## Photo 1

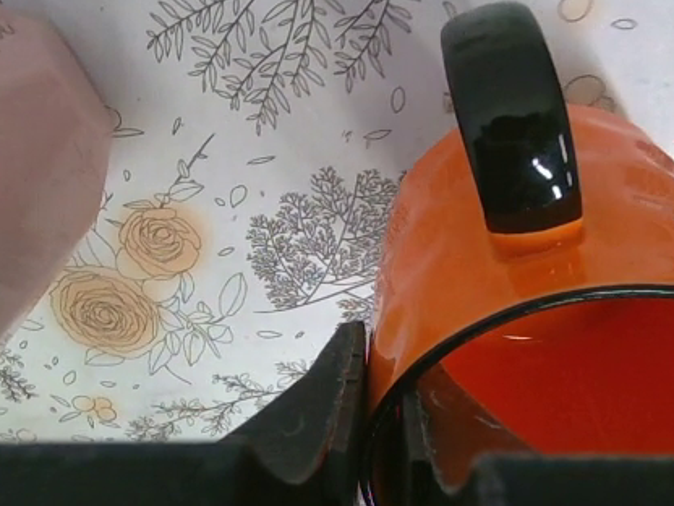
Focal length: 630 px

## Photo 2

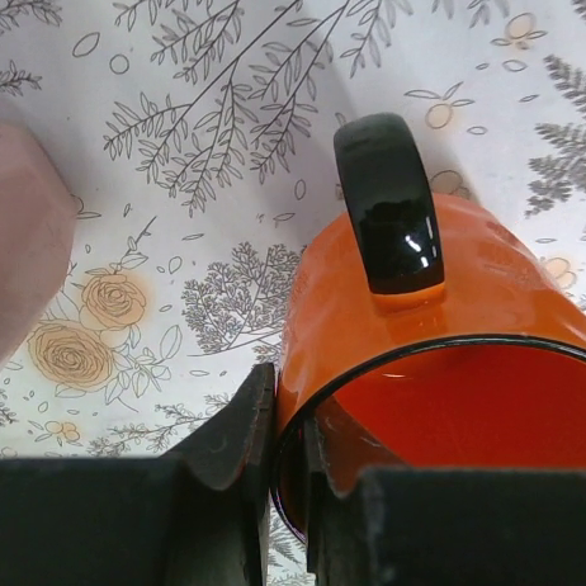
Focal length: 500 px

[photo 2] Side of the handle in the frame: right.
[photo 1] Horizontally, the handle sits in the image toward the right.
